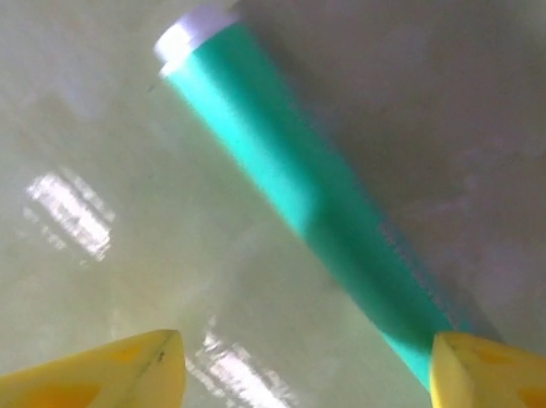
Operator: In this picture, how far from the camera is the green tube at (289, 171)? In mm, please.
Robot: About 87 mm.
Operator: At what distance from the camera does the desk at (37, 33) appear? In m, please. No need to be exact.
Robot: Depth: 0.09 m.
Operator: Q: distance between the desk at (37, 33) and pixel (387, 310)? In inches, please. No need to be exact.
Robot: Somewhere around 3 in.
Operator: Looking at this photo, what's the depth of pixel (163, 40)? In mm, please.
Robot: It's about 92 mm away.
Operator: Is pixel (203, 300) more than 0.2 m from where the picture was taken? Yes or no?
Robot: no
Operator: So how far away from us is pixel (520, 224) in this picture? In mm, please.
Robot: Around 103 mm.
